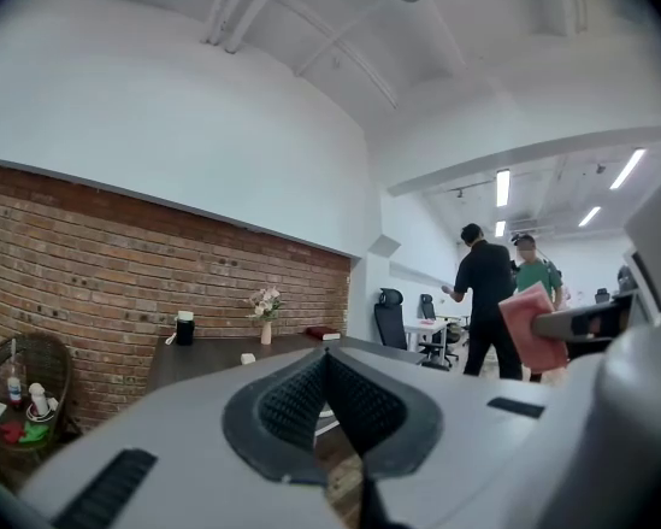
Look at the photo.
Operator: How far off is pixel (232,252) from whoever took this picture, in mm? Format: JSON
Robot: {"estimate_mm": 1003}
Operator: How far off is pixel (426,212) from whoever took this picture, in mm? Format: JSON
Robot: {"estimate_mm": 3448}
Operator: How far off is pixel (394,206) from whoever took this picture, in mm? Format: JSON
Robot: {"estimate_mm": 1794}
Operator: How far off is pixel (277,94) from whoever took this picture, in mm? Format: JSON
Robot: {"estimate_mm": 1096}
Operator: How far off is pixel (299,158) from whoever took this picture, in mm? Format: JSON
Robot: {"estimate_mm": 1224}
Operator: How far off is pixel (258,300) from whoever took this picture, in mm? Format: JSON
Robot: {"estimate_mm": 882}
